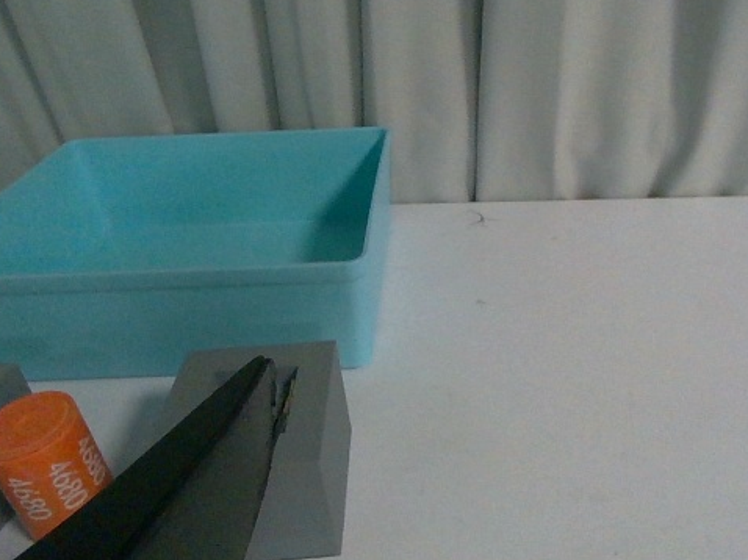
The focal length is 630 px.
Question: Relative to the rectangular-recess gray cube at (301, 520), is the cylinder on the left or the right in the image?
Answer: left

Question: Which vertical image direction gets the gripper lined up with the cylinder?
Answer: down

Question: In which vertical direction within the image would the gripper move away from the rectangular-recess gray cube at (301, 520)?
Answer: up

